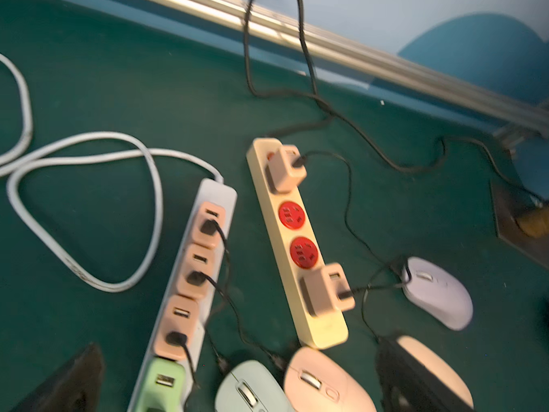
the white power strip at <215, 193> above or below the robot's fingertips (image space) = above
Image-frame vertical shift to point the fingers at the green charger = down
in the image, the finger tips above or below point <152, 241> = below
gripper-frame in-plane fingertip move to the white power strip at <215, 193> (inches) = left: 1, down: 2
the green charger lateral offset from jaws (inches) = left: 2
